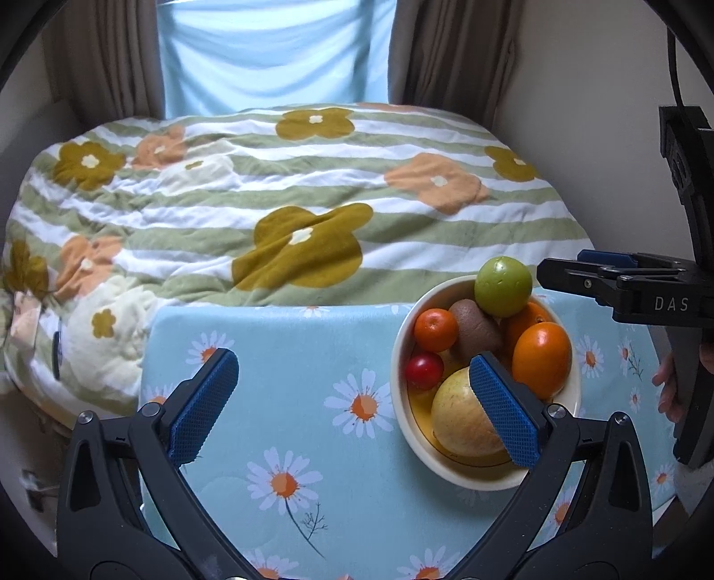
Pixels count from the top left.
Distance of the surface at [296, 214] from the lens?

585 millimeters.

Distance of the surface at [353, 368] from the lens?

227 millimeters.

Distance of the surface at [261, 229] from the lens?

564 millimeters.

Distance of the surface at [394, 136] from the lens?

813 millimeters.

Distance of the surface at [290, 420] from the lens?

196 millimeters.

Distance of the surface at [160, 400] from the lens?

185 millimeters.

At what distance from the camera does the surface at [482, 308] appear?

222 millimeters.

